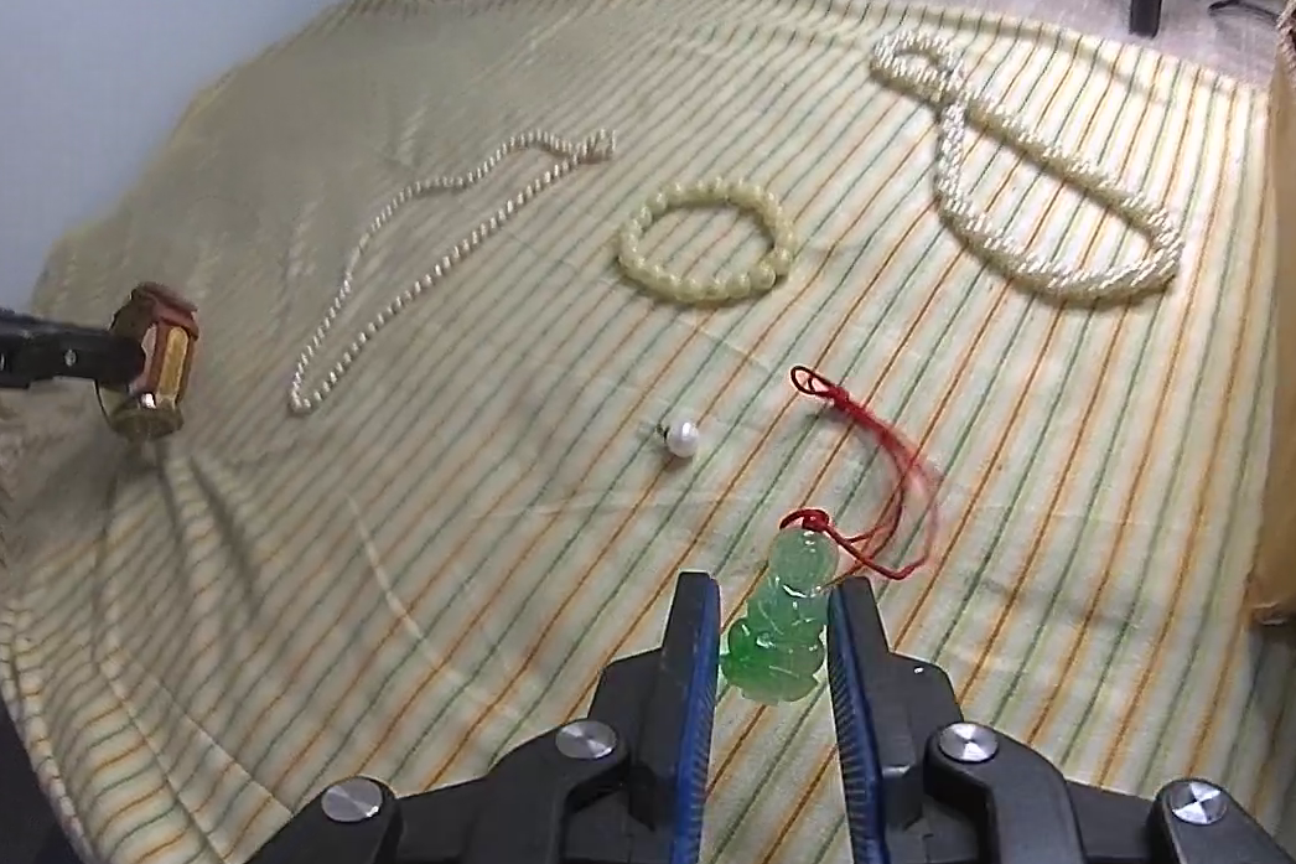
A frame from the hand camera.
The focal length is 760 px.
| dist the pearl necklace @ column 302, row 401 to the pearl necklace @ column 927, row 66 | 28.4 cm |
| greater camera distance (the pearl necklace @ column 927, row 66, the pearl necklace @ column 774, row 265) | The pearl necklace @ column 927, row 66 |
